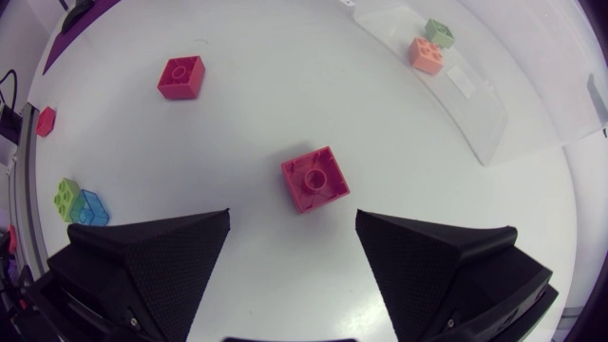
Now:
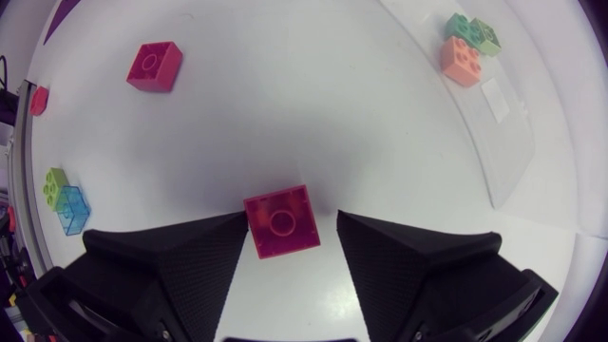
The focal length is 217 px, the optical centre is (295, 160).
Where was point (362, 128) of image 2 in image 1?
[359, 111]
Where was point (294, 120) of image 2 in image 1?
[307, 110]
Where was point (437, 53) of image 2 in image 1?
[406, 53]
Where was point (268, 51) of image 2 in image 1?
[277, 64]
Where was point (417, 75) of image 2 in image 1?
[393, 71]
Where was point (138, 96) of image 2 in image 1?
[164, 104]
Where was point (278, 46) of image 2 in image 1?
[284, 59]
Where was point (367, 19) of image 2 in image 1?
[347, 35]
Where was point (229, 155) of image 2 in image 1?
[257, 141]
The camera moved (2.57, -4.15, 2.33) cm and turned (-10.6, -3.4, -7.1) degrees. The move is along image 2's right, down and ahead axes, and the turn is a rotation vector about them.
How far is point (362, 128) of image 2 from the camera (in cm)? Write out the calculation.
In image 1: (359, 111)
Lens distortion: small
With the camera's turn undone = (359, 111) rotated by (10.6, 3.4, 7.1) degrees = (386, 75)
Disparity in y = 75 - 128 = -53 px
Pixels from centre = 75 - 160 = -85 px
Depth = (focal length · move down - pixels from centre · move ahead) / disparity = (217 · (-4.15) - (-85) · 2.33) / (-53) = (-900.55 - (-198.05)) / (-53) = -702.5 / (-53) = 13.3 cm
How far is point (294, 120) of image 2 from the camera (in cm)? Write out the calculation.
In image 1: (307, 110)
Lens distortion: small
With the camera's turn undone = (307, 110) rotated by (10.6, 3.4, 7.1) degrees = (330, 68)
Disparity in y = 68 - 120 = -52 px
Pixels from centre = 68 - 160 = -92 px
Depth = (focal length · move down - pixels from centre · move ahead) / disparity = (217 · (-4.15) - (-92) · 2.33) / (-52) = (-900.55 - (-214.36)) / (-52) = -686.19 / (-52) = 13.2 cm
